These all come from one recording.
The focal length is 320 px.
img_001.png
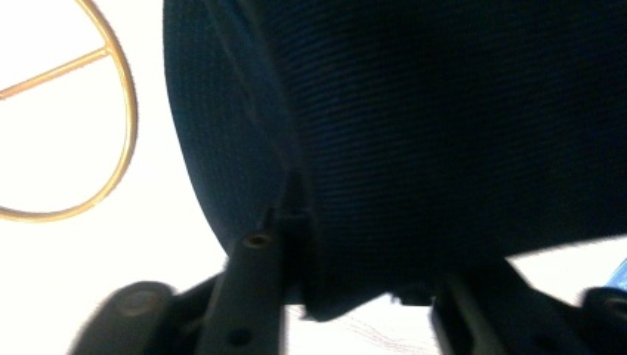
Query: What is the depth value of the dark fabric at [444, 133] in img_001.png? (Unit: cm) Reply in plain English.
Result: 6.6 cm, roughly.
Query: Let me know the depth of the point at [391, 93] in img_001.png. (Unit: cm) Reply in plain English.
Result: Somewhere near 6.6 cm.
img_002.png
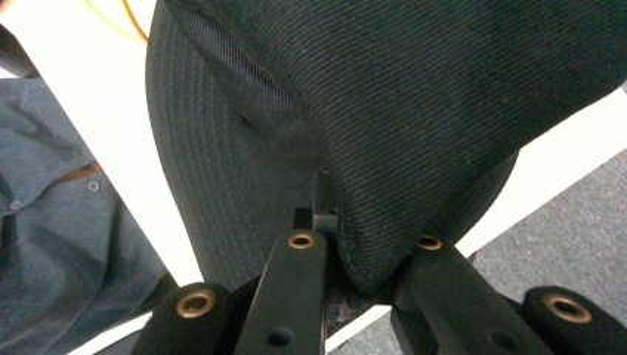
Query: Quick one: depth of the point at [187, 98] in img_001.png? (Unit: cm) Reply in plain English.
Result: About 17.5 cm.
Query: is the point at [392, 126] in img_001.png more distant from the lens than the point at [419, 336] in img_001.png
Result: no
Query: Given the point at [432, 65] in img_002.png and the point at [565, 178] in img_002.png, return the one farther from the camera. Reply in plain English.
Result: The point at [565, 178] in img_002.png is deeper.
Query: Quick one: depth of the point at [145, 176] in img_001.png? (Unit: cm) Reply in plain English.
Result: Somewhere near 19.9 cm.
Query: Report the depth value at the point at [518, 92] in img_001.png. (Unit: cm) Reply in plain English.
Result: Roughly 6.5 cm.
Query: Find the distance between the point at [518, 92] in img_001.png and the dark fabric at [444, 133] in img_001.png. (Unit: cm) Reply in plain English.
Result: approx 1.7 cm
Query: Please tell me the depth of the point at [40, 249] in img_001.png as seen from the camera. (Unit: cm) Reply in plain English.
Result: Roughly 21.9 cm.
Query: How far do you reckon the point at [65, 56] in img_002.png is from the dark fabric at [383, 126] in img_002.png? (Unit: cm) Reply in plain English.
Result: Around 52.4 cm.
